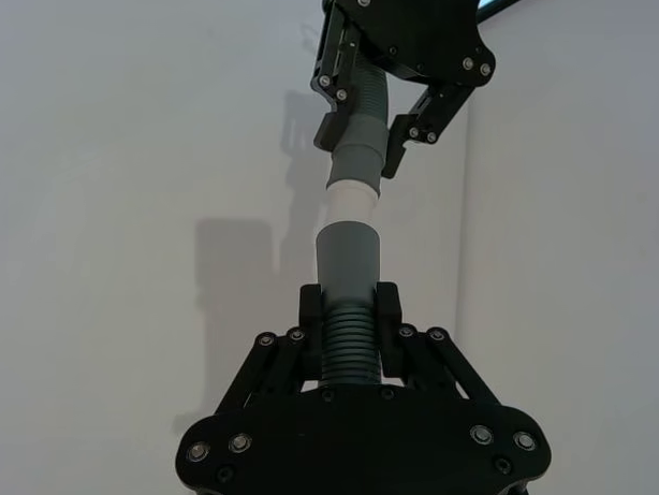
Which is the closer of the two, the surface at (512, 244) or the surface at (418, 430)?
the surface at (418, 430)
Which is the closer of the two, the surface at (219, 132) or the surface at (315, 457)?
the surface at (315, 457)
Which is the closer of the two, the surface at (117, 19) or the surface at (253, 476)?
the surface at (253, 476)
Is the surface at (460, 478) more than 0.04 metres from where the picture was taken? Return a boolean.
true
